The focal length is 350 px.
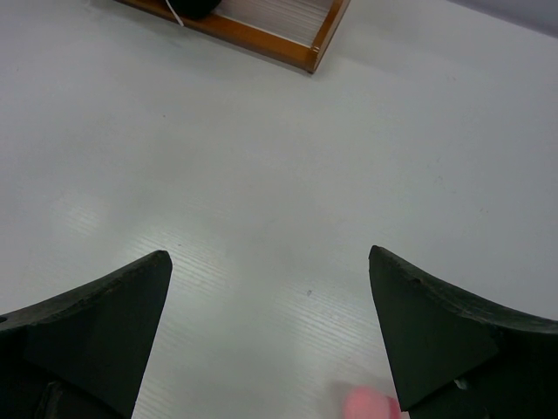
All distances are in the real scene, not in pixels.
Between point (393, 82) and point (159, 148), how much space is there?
29.5 centimetres

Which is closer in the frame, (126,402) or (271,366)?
(126,402)

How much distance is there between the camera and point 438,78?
436 mm

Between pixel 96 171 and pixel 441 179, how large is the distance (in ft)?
1.254

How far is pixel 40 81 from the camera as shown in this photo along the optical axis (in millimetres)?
407

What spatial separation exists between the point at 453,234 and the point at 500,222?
58mm

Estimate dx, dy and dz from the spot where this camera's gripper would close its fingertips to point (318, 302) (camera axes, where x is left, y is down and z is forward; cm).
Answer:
(-4.2, 6.9, 18.7)

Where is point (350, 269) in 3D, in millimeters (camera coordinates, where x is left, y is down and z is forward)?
(-70, 58, 349)

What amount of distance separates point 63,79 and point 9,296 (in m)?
0.253

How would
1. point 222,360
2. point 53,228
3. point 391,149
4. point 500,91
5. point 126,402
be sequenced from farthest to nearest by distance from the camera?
point 500,91 > point 391,149 > point 53,228 > point 222,360 > point 126,402

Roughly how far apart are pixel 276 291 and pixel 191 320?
3.37 inches

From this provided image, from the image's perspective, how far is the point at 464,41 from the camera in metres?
0.459

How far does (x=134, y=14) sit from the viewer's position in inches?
17.66

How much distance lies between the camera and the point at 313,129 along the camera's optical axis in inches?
15.82

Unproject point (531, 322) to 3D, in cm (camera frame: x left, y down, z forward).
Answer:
(-5.1, 2.2, 6.9)

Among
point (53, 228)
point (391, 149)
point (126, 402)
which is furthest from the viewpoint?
point (391, 149)

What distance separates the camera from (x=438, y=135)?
16.01 inches

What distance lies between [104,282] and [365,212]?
0.997 ft

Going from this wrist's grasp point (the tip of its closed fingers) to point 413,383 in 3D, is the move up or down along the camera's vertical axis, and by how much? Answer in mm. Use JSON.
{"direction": "down", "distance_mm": 31}

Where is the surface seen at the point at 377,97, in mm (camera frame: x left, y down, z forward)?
(-118, -141, 421)

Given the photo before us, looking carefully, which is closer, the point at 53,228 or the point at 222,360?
the point at 222,360

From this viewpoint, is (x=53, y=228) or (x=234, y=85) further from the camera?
(x=234, y=85)

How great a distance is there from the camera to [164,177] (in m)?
0.373

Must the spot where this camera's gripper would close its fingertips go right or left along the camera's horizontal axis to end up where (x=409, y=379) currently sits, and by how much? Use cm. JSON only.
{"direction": "right", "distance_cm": 4.4}

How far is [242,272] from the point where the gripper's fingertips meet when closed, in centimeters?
20.0

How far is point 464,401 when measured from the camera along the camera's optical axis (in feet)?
0.242

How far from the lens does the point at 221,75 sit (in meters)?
0.422
